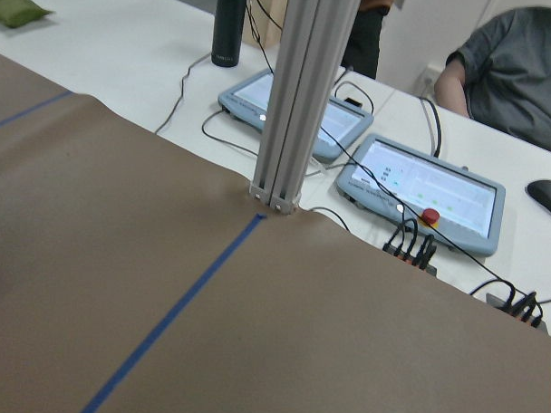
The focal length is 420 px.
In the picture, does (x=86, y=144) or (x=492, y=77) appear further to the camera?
(x=492, y=77)

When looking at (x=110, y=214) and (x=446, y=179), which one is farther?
(x=446, y=179)

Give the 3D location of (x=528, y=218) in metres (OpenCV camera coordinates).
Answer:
(0.507, 0.025, 0.830)

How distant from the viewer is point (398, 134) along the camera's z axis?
969mm

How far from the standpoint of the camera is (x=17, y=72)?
708 millimetres

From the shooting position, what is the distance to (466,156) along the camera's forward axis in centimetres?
95.5

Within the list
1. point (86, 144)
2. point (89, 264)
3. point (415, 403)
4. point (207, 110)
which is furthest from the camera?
point (207, 110)

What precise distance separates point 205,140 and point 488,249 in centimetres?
55.5

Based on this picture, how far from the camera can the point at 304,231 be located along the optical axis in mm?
559

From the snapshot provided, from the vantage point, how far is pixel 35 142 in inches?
23.44

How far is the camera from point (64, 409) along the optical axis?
1.194ft

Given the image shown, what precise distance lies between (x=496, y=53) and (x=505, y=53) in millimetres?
26

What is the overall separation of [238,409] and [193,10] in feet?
3.998

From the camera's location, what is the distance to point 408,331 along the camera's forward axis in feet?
1.568

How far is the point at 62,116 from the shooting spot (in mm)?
645

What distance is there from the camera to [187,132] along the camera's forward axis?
84.0cm

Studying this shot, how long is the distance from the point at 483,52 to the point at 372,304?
1.137 m

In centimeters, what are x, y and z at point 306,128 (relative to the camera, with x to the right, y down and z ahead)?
(3.5, -8.9, 47.5)

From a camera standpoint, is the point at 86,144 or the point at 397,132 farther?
the point at 397,132

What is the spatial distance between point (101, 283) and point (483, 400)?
1.391 feet

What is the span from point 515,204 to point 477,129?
278mm

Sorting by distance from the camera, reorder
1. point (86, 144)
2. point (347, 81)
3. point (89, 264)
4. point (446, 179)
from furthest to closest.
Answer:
point (347, 81) → point (446, 179) → point (86, 144) → point (89, 264)

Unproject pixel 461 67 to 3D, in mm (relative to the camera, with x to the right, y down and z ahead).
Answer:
(602, -450, 1345)
